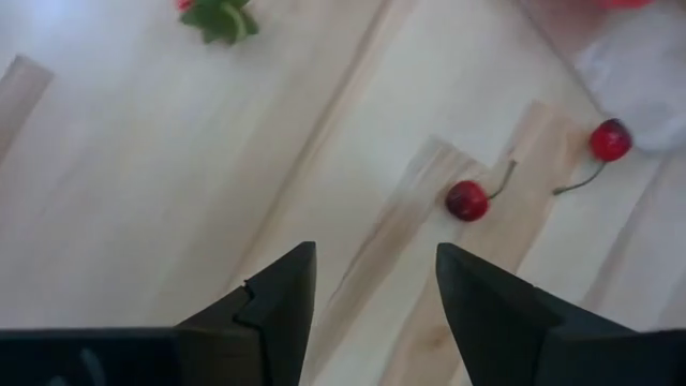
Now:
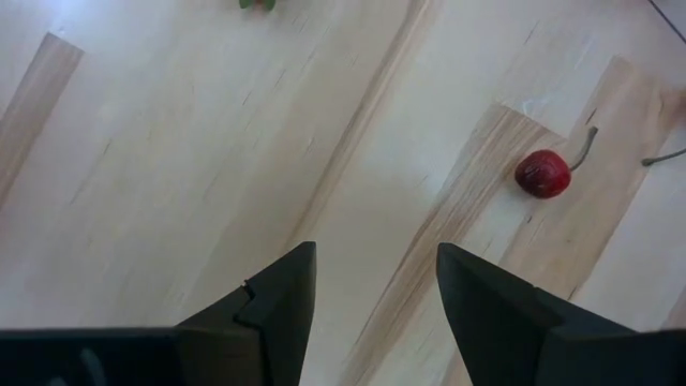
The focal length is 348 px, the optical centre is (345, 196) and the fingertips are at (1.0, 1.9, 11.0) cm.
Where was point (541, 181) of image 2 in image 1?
[465, 207]
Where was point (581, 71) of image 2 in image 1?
[504, 111]
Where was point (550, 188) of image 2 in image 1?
[473, 213]
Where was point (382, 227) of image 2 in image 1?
[333, 237]
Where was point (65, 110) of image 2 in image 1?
[38, 124]
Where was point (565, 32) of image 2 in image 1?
[491, 77]
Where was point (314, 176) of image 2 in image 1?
[275, 188]
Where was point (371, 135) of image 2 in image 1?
[323, 157]
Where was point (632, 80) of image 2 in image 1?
[546, 122]
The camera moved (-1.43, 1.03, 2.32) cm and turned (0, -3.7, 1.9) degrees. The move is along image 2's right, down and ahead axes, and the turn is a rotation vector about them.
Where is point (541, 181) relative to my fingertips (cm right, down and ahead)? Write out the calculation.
Same point in image 1: (465, 207)
Lens distortion: small
Corrected for the turn = (465, 207) rotated by (0, 3.7, -1.9) degrees = (491, 203)
Shift in x = 491 - 541 = -50 px
Pixels from centre = 491 - 345 = 146 px
Depth = (focal length * move right - pixels from centre * move ahead) / shift = (348 * (-1.43) - 146 * 2.32) / (-50) = (-497.64 - 338.72) / (-50) = -836.36 / (-50) = 16.7 cm
Right of the camera = (x - centre x) * depth / focal length = (541 - 345) * 16.7 / 348 = 9.4 cm
Down from the camera = (y - centre y) * depth / focal length = (181 - 196) * 16.7 / 348 = -0.7 cm
From the fingertips = (right, down, depth) - fingertips = (9.4, -0.7, 16.7) - (1.0, 1.9, 11.0) = (8.4, -2.6, 5.7) cm
Is that point where the fingertips would close? no
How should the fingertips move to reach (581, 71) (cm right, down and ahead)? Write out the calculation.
Same point in image 1: (504, 111)
Lens distortion: small
Corrected for the turn = (504, 111) rotated by (0, 3.7, -1.9) degrees = (529, 102)
Shift in x = 529 - 581 = -52 px
Pixels from centre = 529 - 345 = 184 px
Depth = (focal length * move right - pixels from centre * move ahead) / shift = (348 * (-1.43) - 184 * 2.32) / (-52) = (-497.64 - 426.88) / (-52) = -924.52 / (-52) = 17.8 cm
Right of the camera ~ 12.2 cm
Down from the camera ~ -6.5 cm
From the fingertips = (right, down, depth) - fingertips = (12.2, -6.5, 17.8) - (1.0, 1.9, 11.0) = (11.2, -8.4, 6.8) cm
Is that point where the fingertips would close? no
